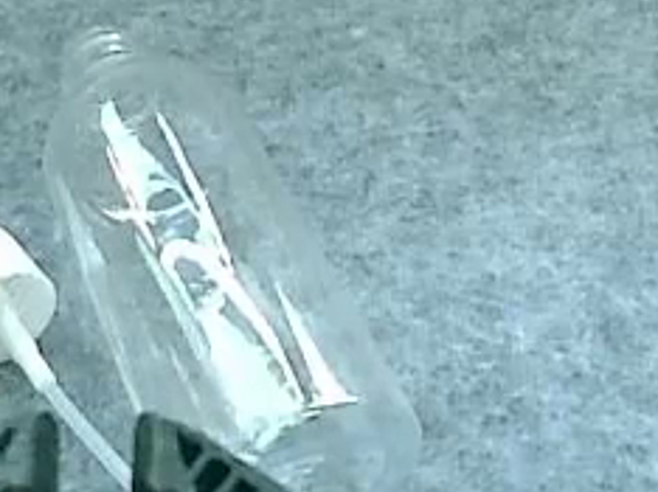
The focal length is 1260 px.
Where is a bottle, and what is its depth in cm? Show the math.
Location: (237, 335)
Edges: (107, 343), (313, 235)
Size in pixels = √((313 - 107)² + (343 - 235)²) = 233 px
Real size ≈ 4.8 cm
Depth = focal length × real size / size in pixels = 1260 × 4.8 / 233 = 26.0 cm
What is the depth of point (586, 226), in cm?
25.3
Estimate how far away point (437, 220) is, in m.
0.257
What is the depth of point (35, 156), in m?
0.278
